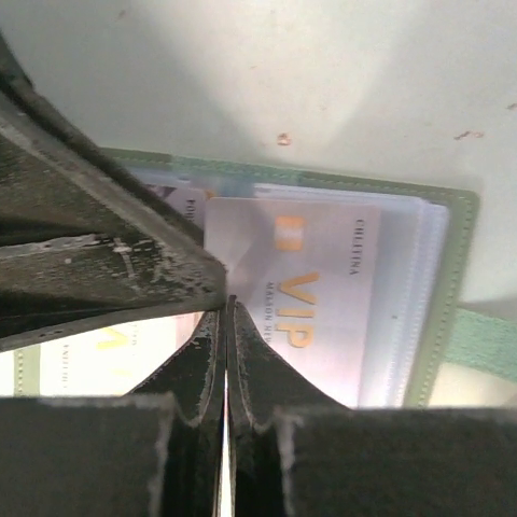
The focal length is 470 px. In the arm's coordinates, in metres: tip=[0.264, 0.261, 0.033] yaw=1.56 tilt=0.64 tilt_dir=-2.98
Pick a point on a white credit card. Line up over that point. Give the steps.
White credit card: pixel (295, 247)
Going straight down, the gripper lands at: (233, 289)
Offset right in the image ≈ 0.022 m
Offset up in the image ≈ 0.016 m
Image right, in the arm's axes = (cos(yaw), sin(yaw)) = (cos(1.56), sin(1.56)) = (0.011, 1.000)
Image up, in the arm's axes = (-sin(yaw), cos(yaw)) = (-1.000, 0.011)
Move = offset right · image right + offset up · image up = 0.022 · (0.011, 1.000) + 0.016 · (-1.000, 0.011) = (-0.016, 0.022) m
New position = tip + move = (0.264, 0.261) + (-0.016, 0.022) = (0.248, 0.283) m
Length of the move = √((-0.016)² + 0.022²) = 0.027 m
Lined up before moving (within 0.02 m)? 0.027 ≥ 0.02, so no
